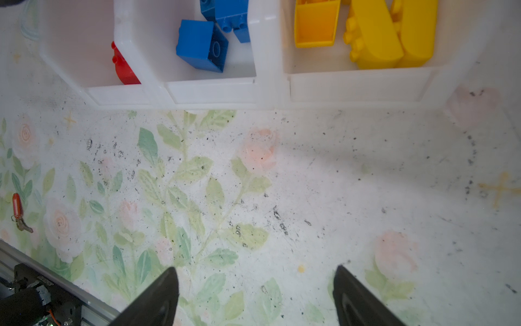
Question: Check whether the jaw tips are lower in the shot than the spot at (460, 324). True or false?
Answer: false

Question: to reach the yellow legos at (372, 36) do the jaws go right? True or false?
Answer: true

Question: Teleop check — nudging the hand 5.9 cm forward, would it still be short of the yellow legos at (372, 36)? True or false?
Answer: true

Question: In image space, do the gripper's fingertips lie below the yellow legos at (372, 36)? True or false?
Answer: true

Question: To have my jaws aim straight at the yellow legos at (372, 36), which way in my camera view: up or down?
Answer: up

